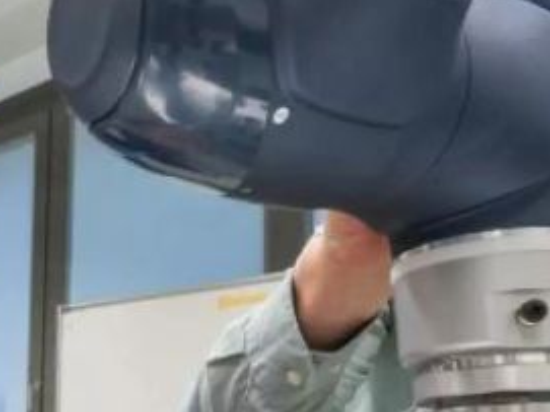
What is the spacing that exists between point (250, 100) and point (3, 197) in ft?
15.3

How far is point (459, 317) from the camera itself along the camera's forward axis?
1.51 feet

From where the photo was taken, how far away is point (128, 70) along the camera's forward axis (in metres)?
0.40

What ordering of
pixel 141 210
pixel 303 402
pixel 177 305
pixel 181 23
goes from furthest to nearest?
1. pixel 141 210
2. pixel 177 305
3. pixel 303 402
4. pixel 181 23

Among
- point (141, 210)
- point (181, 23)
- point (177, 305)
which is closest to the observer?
point (181, 23)

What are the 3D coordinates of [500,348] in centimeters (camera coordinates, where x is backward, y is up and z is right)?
(-44, -6, 9)

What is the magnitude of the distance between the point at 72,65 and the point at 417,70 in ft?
0.46

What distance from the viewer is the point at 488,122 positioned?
464mm

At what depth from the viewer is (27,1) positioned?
4149mm

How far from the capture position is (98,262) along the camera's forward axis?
435 centimetres

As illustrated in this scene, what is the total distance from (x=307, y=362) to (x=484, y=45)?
269 millimetres

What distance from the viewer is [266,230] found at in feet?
12.0

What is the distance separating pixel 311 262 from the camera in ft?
2.07

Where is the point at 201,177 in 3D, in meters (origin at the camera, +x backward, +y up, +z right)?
(-0.43, 0.01, -0.03)

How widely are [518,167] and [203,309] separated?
2963 mm

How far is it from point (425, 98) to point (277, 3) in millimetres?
77

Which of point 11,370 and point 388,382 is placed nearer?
point 388,382

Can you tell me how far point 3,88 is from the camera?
475 cm

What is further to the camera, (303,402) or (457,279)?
(303,402)

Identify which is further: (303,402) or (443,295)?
(303,402)

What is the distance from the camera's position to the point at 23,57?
4506 mm

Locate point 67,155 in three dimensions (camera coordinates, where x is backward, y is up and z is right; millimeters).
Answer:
(-4505, 220, -904)

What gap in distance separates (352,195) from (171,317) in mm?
3064
